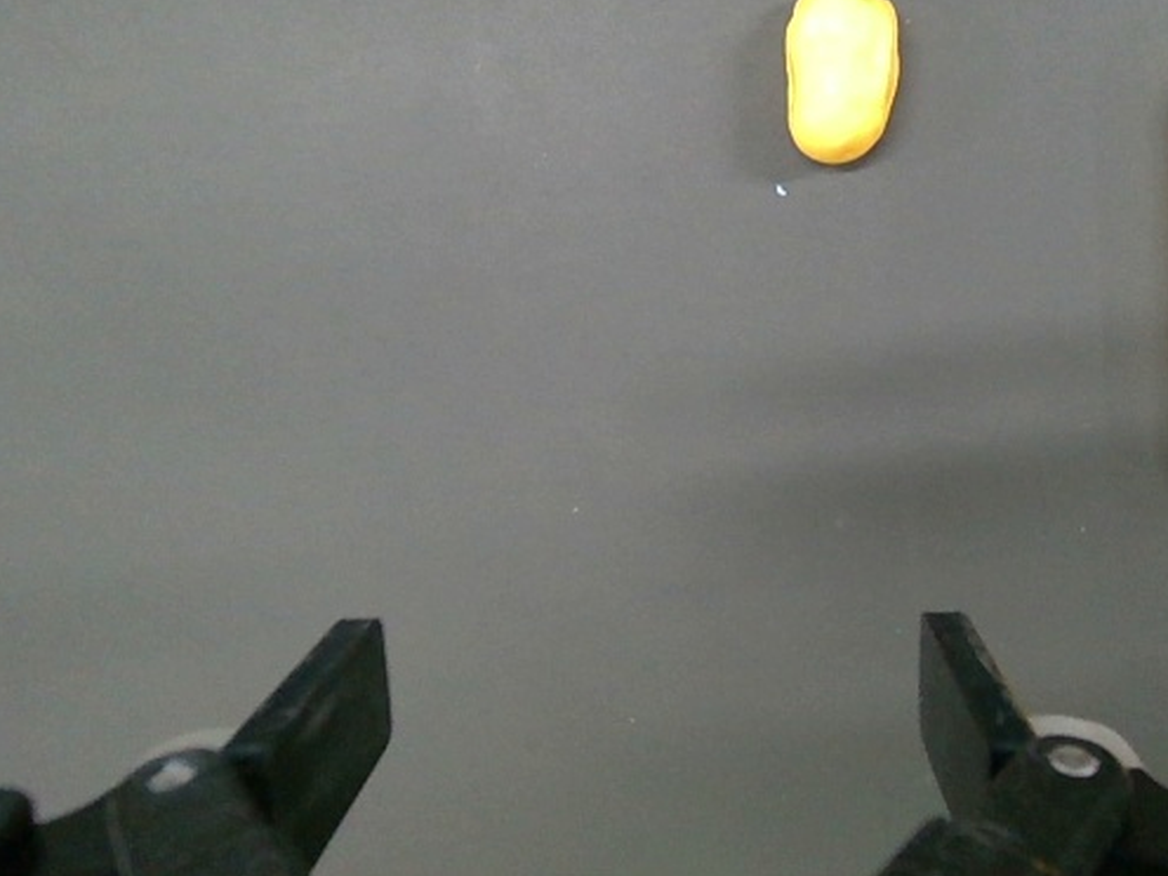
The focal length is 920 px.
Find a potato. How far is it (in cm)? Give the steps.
Location: (846, 69)
Opposite edges: (785, 71), (900, 71)
Size in the image = 900 - 785 = 115 px
True size ≈ 5.9 cm
Depth = focal length × true size / size in the image = 920 × 5.9 / 115 = 47.2 cm
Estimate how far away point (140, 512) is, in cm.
54.6
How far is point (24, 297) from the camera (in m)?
0.523
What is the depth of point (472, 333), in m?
0.526
